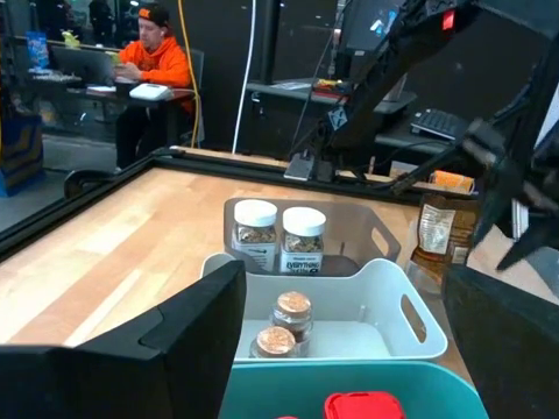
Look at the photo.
Quick sanity check: point (28, 59) more than 200 inches out from the camera? (Y/N)
Answer:
N.
What's the range from the camera to point (400, 222)? (in inches)
Answer:
The depth is 27.0 inches.
What is the distance between the camera and point (66, 94)? (in inches)
Answer:
About 80.8 inches from the camera.
Find the distance between point (533, 340) and the camera. (in inches)
Answer:
It's roughly 2.6 inches from the lens.
Give the depth of point (71, 157) relative to the camera. (in inches)
Answer:
130.5 inches, roughly.
